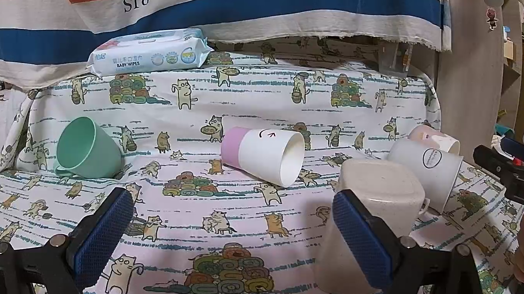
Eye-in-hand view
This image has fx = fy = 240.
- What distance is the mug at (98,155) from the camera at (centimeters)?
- 31.0 cm.
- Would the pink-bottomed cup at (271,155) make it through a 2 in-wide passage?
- No.
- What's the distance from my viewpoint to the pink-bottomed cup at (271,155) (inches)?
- 11.6 in.
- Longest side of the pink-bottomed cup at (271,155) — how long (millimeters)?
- 125 mm.
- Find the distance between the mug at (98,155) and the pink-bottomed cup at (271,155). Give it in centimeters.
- 24.8 cm.
